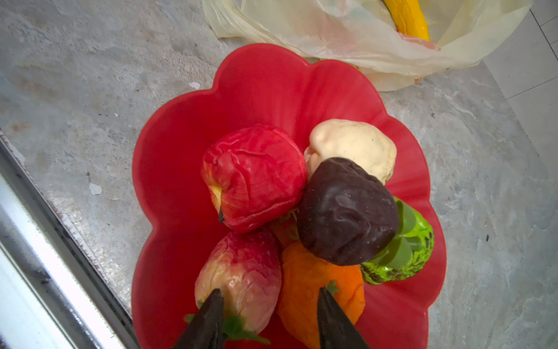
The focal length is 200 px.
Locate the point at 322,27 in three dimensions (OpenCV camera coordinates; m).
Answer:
(0.045, -0.126, 0.165)

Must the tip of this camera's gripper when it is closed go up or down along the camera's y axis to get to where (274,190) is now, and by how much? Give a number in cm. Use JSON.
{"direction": "up", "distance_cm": 4.8}

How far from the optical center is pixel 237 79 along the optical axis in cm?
14.5

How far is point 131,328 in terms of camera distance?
0.436ft

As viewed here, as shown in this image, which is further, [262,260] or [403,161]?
[403,161]

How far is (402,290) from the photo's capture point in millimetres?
171

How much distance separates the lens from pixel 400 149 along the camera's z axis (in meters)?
0.199

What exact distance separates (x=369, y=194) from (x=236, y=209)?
0.074 metres

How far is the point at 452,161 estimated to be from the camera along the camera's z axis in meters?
0.305

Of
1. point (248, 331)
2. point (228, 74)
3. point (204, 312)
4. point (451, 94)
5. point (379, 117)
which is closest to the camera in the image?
point (204, 312)

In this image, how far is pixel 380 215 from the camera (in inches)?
4.10

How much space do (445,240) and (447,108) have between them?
0.211 m

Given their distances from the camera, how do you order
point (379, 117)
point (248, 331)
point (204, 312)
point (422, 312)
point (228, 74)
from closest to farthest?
point (204, 312) → point (248, 331) → point (228, 74) → point (422, 312) → point (379, 117)

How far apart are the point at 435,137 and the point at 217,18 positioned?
334mm

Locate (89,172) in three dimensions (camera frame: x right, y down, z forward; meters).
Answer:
(-0.129, -0.010, 0.140)

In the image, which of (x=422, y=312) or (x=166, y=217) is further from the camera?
(x=422, y=312)

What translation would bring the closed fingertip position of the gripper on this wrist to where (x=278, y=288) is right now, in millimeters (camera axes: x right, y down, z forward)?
(7, 6, 23)

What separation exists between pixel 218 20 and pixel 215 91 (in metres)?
0.089

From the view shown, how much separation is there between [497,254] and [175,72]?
1.610ft

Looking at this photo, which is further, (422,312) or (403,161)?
(403,161)

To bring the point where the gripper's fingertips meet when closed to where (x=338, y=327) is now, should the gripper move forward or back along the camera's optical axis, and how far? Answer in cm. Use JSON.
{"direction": "back", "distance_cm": 2.6}

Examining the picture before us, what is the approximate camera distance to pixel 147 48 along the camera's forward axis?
0.562ft

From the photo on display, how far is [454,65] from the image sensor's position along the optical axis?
209 mm

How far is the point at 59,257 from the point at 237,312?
12.4 centimetres

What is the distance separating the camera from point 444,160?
298 millimetres

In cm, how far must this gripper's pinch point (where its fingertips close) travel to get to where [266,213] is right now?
4.3

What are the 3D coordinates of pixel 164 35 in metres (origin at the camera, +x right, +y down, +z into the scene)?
(-0.096, -0.130, 0.179)
